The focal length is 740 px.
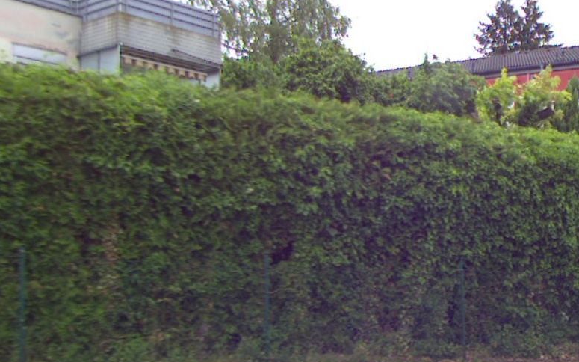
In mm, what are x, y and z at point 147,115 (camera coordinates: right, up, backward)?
(-1368, 602, -7854)

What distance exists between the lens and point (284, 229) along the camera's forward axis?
8.61 meters

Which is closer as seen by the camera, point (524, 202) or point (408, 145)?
point (408, 145)

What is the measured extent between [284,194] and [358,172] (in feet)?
3.20

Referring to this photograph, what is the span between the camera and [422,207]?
905 centimetres

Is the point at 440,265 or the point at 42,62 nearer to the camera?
the point at 42,62

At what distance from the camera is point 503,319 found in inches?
390

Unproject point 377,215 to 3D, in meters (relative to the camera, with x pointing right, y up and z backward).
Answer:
(1.07, -0.39, -8.86)

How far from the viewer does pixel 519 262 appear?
10.0 m

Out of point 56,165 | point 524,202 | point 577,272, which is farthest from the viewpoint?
point 577,272

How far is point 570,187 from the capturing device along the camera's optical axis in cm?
997

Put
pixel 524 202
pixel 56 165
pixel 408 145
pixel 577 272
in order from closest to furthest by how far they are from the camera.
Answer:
pixel 56 165
pixel 408 145
pixel 524 202
pixel 577 272

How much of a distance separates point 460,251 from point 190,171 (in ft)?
11.8

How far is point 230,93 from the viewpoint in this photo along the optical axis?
838 centimetres

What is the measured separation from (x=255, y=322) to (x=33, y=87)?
3.14 m

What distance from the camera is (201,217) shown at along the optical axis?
26.6ft

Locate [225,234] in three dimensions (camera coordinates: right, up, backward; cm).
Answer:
(-66, -56, -823)

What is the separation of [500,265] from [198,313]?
4219 millimetres

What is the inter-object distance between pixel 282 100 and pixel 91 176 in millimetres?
2173

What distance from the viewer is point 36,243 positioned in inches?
300

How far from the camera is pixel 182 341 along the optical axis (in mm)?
8147

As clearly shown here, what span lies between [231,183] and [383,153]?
1.88 metres

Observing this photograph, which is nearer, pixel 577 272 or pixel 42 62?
pixel 42 62
